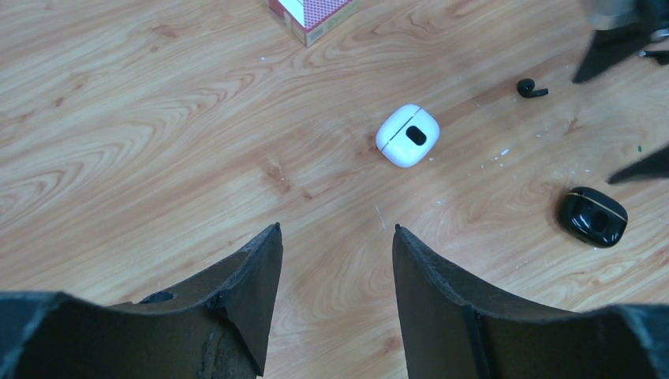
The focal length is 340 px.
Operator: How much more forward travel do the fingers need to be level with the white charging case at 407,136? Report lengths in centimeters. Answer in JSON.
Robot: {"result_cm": 13.8}
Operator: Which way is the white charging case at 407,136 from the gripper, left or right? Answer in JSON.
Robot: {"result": "right"}
